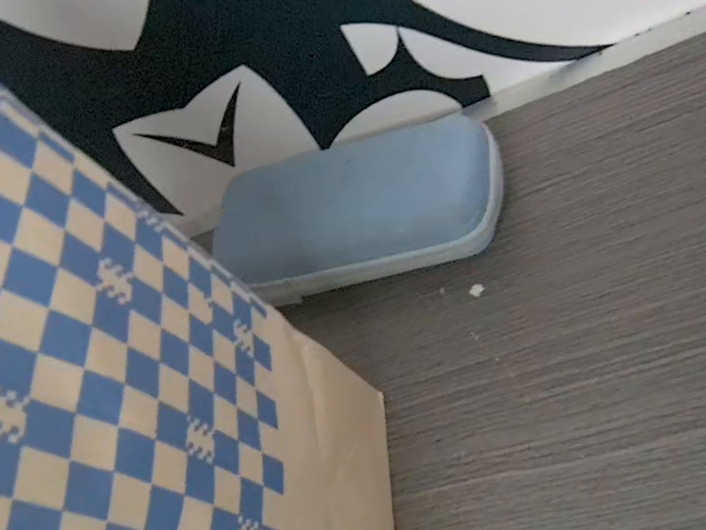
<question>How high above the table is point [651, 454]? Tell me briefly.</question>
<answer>Its height is 0 mm.</answer>
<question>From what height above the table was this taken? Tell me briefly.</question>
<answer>It's 290 mm up.</answer>
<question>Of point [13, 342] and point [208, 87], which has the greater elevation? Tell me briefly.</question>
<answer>It's point [13, 342].</answer>
